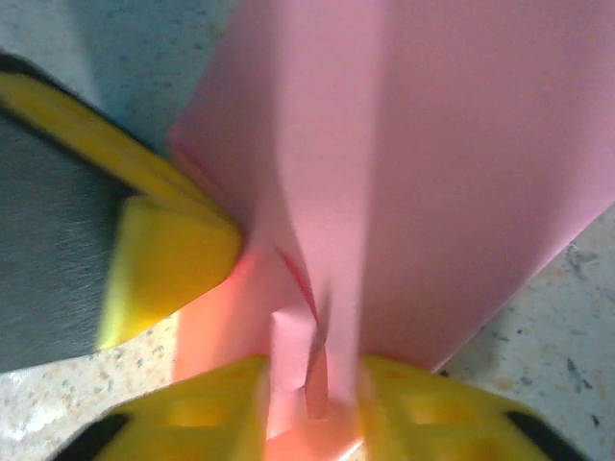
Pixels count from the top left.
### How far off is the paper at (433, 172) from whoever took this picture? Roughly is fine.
8cm

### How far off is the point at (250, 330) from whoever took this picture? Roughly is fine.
11cm

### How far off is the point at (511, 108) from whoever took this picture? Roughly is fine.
8cm

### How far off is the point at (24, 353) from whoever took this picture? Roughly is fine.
7cm

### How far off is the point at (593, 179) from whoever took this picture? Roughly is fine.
7cm

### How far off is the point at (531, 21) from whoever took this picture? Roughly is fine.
8cm

